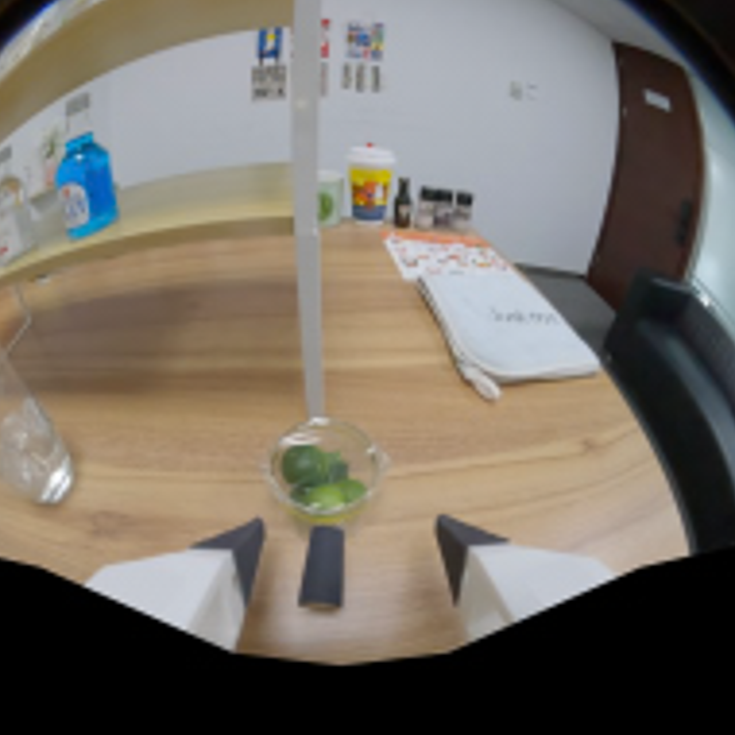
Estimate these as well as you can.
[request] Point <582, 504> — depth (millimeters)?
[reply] 211 millimeters
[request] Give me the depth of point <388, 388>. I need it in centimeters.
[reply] 29.0 centimeters
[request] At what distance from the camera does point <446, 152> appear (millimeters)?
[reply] 1691 millimeters
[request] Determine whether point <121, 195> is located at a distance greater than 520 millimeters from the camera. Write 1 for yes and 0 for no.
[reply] 0
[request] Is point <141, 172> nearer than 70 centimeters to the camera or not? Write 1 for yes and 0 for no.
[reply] 0
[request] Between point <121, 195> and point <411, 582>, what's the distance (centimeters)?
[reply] 39.6 centimeters
